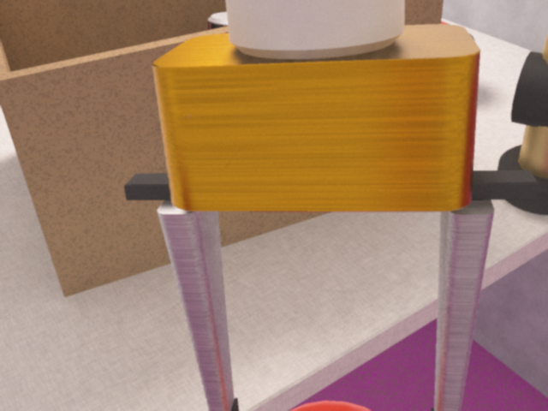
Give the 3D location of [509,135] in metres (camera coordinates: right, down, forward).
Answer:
(0.290, -0.086, 0.801)

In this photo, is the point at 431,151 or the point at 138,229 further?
the point at 138,229

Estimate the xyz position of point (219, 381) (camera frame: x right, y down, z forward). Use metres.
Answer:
(-0.021, 0.067, 0.246)

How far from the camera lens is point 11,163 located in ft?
2.647

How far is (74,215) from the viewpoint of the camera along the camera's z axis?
1.856 ft

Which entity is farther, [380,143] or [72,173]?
[72,173]

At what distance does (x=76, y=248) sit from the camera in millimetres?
585

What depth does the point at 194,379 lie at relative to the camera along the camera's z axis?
52.4 centimetres

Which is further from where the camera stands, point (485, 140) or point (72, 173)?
point (485, 140)

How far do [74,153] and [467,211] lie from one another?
1.336 feet

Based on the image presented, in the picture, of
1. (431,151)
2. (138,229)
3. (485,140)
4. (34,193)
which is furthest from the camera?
(485,140)

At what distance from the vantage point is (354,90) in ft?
0.568

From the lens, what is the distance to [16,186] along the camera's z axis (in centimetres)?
76.4

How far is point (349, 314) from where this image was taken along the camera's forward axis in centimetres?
57.3

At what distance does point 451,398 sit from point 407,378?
3.724 feet

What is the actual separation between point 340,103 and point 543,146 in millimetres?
535

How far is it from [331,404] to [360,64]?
15.3cm

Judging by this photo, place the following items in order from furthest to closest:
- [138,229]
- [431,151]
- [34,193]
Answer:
[138,229]
[34,193]
[431,151]

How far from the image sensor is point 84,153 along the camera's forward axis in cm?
53.9

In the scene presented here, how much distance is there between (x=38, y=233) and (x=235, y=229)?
0.214m

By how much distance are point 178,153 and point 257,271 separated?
17.40 inches

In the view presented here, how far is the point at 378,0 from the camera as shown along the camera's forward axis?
17.2 centimetres

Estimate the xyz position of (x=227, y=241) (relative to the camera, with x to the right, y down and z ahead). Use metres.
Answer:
(-0.047, 0.037, 0.655)
